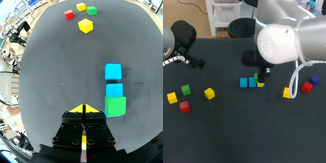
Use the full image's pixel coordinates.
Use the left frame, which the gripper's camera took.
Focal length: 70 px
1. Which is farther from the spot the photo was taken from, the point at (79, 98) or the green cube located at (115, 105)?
The point at (79, 98) is deeper.
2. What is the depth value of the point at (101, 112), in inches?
It's 3.1 inches away.
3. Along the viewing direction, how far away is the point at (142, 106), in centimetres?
It's roughly 13.2 centimetres from the lens.
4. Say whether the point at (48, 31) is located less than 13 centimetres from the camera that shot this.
No.
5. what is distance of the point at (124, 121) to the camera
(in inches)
5.5 inches, roughly.
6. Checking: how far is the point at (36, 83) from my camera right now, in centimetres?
That's 19.2 centimetres.
